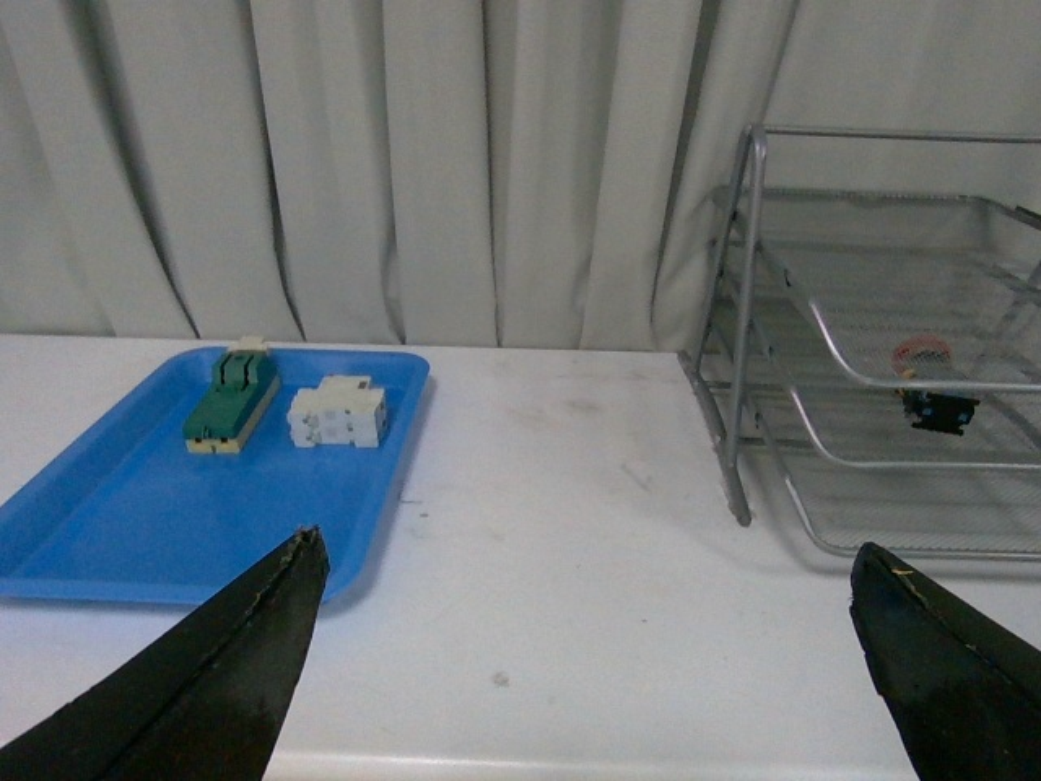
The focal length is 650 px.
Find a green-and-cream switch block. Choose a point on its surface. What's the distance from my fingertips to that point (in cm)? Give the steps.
Where the fingertips would meet: pixel (576, 536), depth ≈ 10.2 cm
Green-and-cream switch block: pixel (228, 399), depth ≈ 57.7 cm
Ahead = object depth - fingertip depth = 57.7 - 10.2 = 47.5 cm
Right of the fingertips ≈ -26.9 cm
Down from the fingertips ≈ -2.2 cm
Distance = √(ahead² + right² + down²) = √(47.5² + (-26.9)² + (-2.2)²) = 54.6 cm
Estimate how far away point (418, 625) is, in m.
0.41
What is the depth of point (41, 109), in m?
0.59
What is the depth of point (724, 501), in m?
0.51
